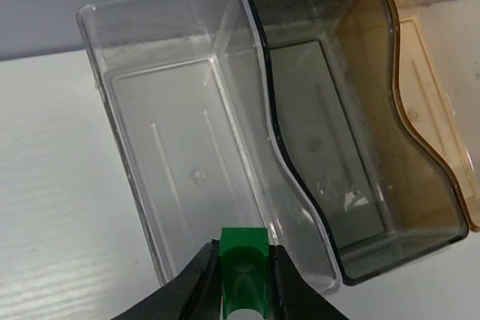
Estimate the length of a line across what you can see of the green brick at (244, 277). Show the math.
True size: about 2.6 cm
Edges: (243, 227), (246, 309)
Apparent size = sqrt((246 - 243)^2 + (309 - 227)^2) = 82 px
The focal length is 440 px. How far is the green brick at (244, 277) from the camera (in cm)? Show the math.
Depth = focal length * true size / apparent size = 440 * 2.6 / 82 = 14.0 cm
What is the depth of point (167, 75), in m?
0.264
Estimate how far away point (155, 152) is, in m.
0.256
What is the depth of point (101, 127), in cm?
25.0
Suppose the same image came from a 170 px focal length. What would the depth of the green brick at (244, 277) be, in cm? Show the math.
Depth = focal length * true size / apparent size = 170 * 2.6 / 82 = 5.4 cm
